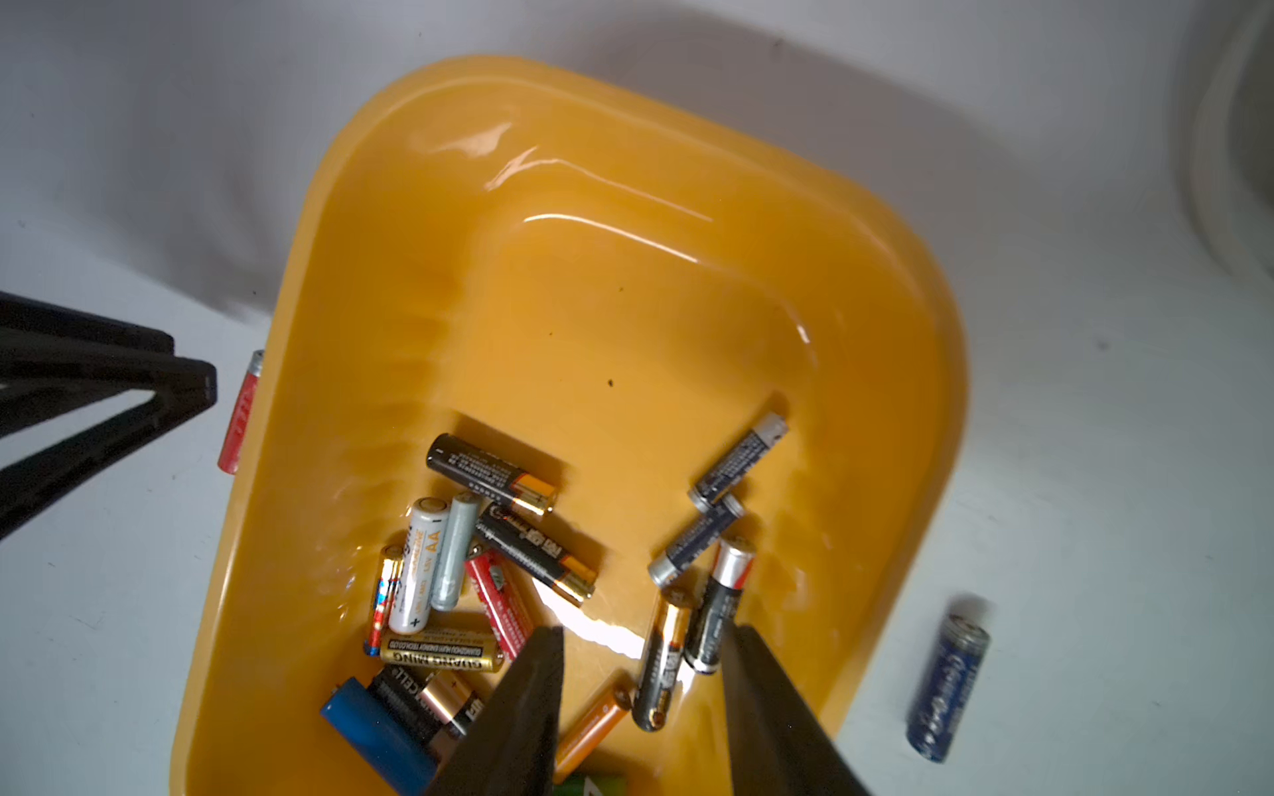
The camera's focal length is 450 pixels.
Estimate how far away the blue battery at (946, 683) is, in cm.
15.5
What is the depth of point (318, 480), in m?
0.141
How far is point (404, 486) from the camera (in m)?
0.181
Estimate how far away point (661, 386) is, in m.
0.169
